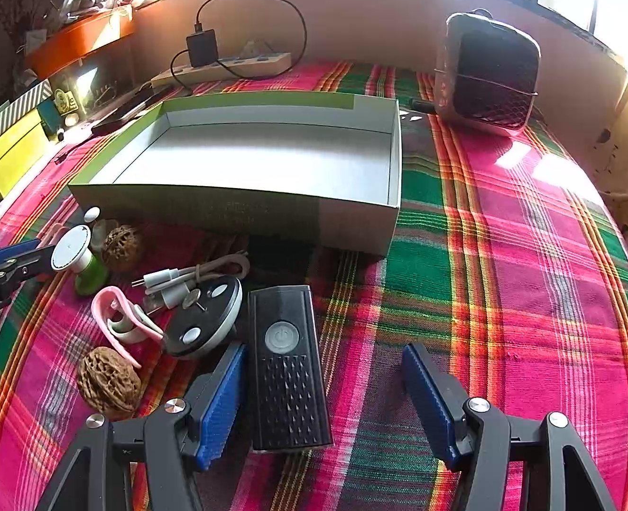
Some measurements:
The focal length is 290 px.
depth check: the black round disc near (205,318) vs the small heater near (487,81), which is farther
small heater
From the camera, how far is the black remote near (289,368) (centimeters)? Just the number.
9.7
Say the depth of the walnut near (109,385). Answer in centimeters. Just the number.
8.8
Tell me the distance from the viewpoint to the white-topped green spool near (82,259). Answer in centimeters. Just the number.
13.3
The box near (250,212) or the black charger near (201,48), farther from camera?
black charger
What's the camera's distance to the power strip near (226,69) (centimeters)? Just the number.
38.9
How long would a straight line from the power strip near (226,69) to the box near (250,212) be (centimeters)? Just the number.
38.5
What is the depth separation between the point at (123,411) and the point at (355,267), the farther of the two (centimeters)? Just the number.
6.1
